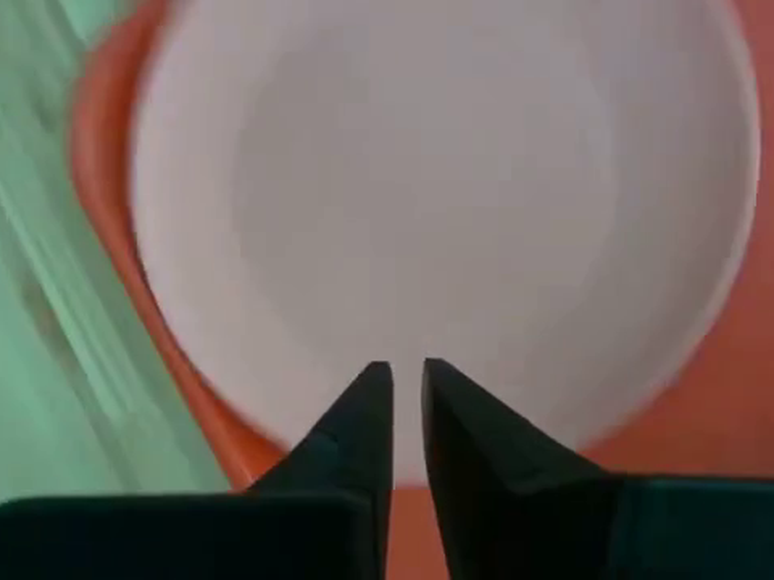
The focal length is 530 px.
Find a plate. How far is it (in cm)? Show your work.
Pixel: (445, 176)
Edge pixels: (137, 241), (745, 241)
Span in the image = 745 − 137 = 608 px
Real span ≈ 24.4 cm
Distance = focal length × real span / span in the image = 530 × 24.4 / 608 = 21.3 cm
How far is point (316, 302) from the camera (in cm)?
24.0
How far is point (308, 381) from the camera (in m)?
0.235
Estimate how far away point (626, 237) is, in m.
0.203
